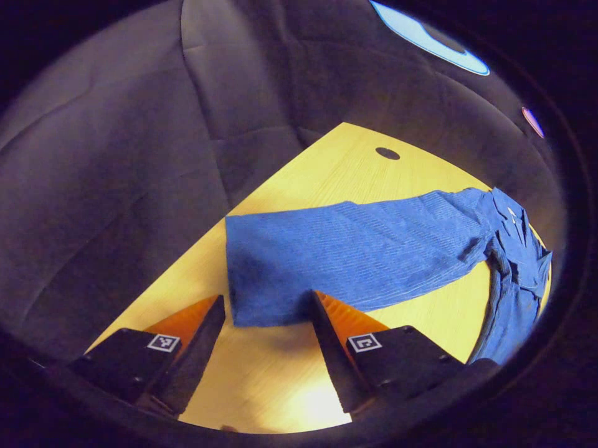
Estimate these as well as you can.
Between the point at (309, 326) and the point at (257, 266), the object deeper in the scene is the point at (257, 266).
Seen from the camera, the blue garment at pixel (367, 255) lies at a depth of 8 inches.
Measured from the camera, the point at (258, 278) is 7 inches away.
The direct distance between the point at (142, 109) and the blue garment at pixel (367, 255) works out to 17 inches.
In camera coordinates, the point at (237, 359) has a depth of 5 inches.
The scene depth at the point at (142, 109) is 8 inches.
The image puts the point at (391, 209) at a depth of 10 inches.
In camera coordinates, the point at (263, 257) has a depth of 8 inches.
